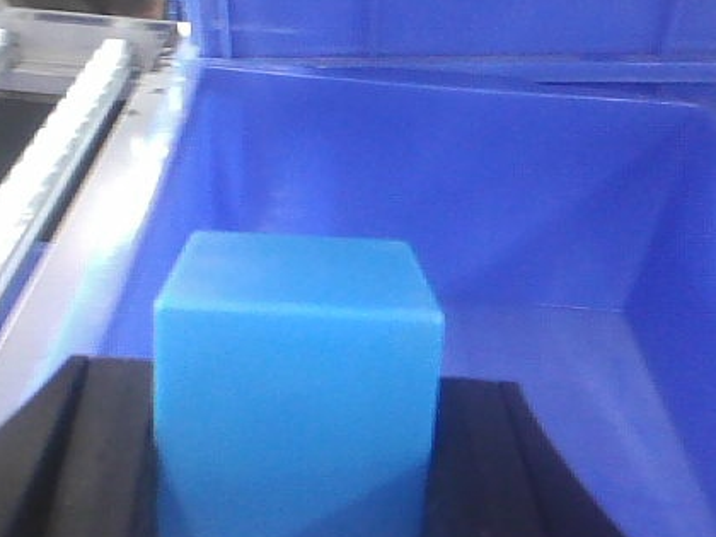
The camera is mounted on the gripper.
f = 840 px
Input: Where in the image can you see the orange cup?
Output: not in frame
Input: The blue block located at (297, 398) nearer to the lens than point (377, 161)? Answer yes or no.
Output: yes
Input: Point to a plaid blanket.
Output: no plaid blanket in this image
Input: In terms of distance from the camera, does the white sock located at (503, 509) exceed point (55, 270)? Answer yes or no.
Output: not in the image
